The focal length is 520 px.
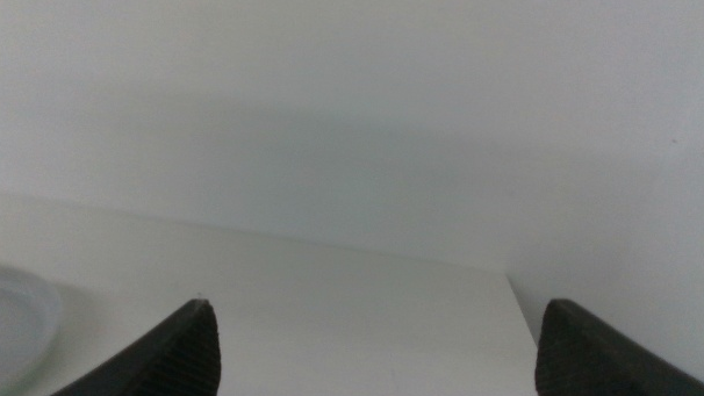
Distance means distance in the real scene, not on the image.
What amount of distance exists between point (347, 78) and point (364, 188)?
0.457 feet

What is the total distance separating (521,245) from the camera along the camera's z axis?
0.678 m

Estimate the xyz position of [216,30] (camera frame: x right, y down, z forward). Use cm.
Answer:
(-15.2, -18.7, 59.1)

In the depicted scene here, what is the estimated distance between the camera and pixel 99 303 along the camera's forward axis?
1.596 ft

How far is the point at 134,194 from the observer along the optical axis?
684mm

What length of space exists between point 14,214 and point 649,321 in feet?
2.398

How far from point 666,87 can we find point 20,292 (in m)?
0.691

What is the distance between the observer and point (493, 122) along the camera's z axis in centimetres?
61.5

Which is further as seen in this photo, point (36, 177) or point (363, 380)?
point (36, 177)

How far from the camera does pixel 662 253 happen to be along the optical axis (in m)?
0.597

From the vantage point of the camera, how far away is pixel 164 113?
2.089ft

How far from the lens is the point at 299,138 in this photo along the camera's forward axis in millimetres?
638

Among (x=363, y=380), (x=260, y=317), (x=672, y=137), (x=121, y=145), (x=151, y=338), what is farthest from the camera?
(x=121, y=145)

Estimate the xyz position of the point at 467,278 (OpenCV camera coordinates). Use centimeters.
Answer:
(14.4, 10.0, 65.3)

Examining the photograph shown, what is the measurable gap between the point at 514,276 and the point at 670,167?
0.226 m

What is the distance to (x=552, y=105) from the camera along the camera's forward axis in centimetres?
60.4

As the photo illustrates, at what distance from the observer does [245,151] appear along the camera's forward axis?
65.0 cm

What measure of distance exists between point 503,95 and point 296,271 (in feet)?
1.013

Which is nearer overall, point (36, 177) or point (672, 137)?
point (672, 137)

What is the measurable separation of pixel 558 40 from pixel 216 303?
1.491 ft

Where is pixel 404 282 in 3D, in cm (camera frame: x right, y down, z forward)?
(6.2, 9.9, 61.3)

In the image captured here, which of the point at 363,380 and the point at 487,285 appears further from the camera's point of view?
the point at 487,285

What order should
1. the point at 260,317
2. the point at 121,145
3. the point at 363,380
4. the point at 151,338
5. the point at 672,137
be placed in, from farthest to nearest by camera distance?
1. the point at 121,145
2. the point at 672,137
3. the point at 260,317
4. the point at 363,380
5. the point at 151,338
